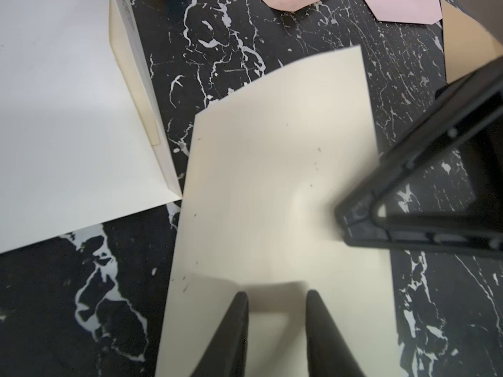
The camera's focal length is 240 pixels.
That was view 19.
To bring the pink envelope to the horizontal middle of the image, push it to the left.
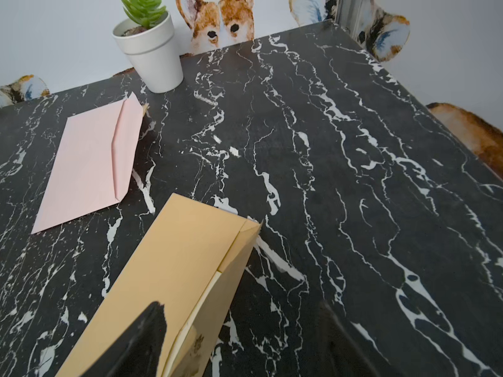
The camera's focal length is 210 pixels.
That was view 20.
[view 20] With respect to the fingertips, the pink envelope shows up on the left side of the frame.
